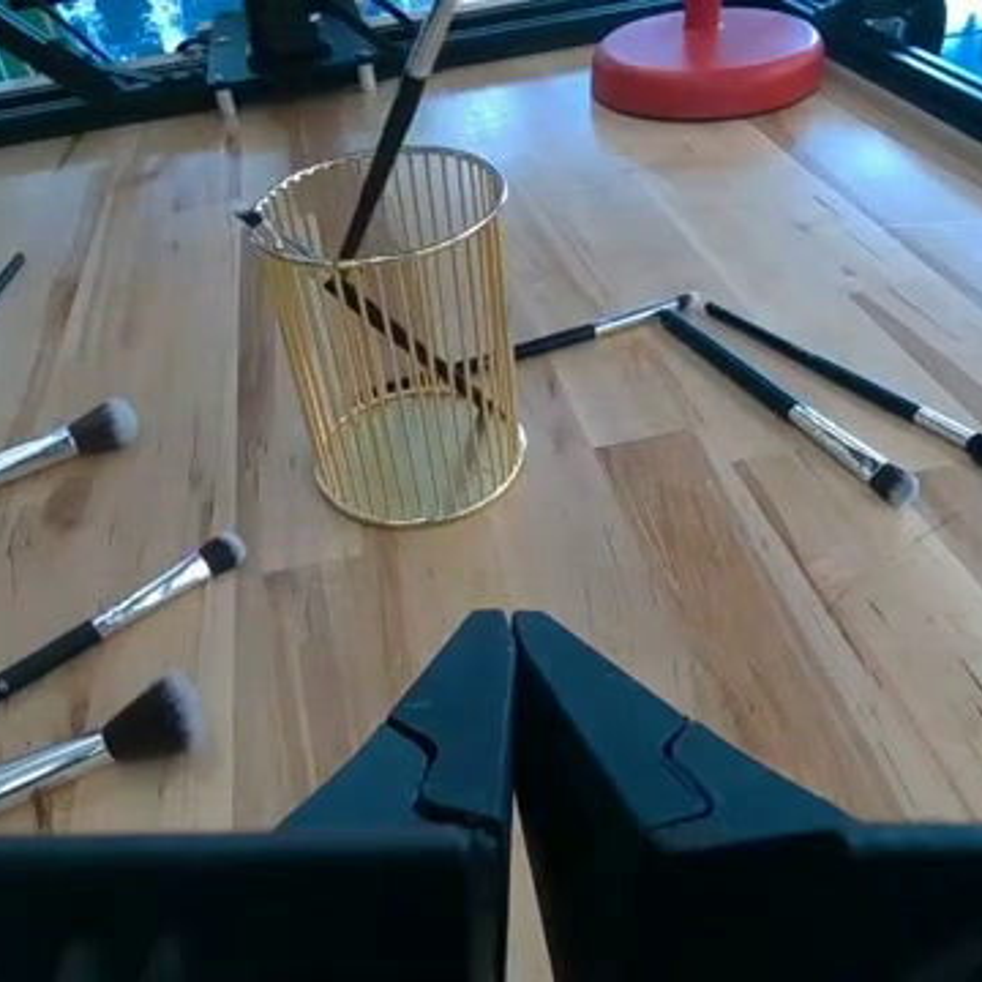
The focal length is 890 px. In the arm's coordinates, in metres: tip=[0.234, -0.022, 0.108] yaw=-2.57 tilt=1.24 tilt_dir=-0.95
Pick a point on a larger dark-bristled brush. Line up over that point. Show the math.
Larger dark-bristled brush: pixel (102, 432)
Spot straight below the gripper: below the picture
Error right in the picture: about -0.162 m
Error up in the picture: about 0.222 m
Picture right, in the arm's axes = (cos(yaw), sin(yaw)) = (cos(-2.57), sin(-2.57)) = (-0.841, -0.541)
Picture up, in the arm's axes = (-sin(yaw), cos(yaw)) = (0.541, -0.841)
Move = error right * picture right + error up * picture up = -0.162 * (-0.841, -0.541) + 0.222 * (0.541, -0.841) = (0.256, -0.099) m
Goal = tip + move = (0.234, -0.022) + (0.256, -0.099) = (0.490, -0.121) m
Distance to move = sqrt(0.256^2 + (-0.099)^2) = 0.274 m
Lined up before moving (within 0.02 m)? 0.274 >= 0.02, so no
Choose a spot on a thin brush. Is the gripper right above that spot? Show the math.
Thin brush: pixel (216, 557)
Spot straight below the gripper: below the picture
Error right in the picture: about -0.101 m
Error up in the picture: about 0.147 m
Picture right, in the arm's axes = (cos(yaw), sin(yaw)) = (cos(-2.57), sin(-2.57)) = (-0.841, -0.541)
Picture up, in the arm's axes = (-sin(yaw), cos(yaw)) = (0.541, -0.841)
Move = error right * picture right + error up * picture up = -0.101 * (-0.841, -0.541) + 0.147 * (0.541, -0.841) = (0.164, -0.069) m
Goal = tip + move = (0.234, -0.022) + (0.164, -0.069) = (0.398, -0.091) m
Distance to move = sqrt(0.164^2 + (-0.069)^2) = 0.178 m
Lined up (within 0.02 m)? 0.178 >= 0.02, so no
